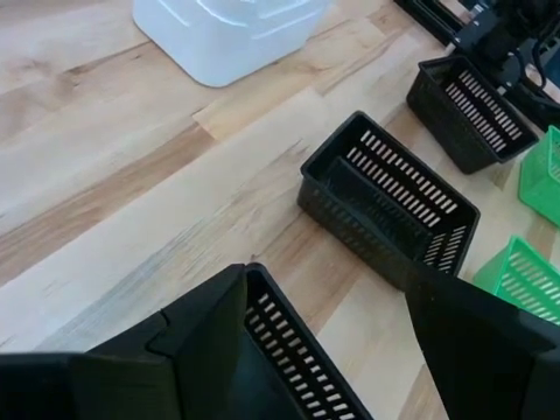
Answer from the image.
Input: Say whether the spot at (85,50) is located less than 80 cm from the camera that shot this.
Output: yes
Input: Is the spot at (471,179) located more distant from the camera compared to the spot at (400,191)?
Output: yes
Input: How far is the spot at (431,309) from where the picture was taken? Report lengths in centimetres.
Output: 8.7 cm
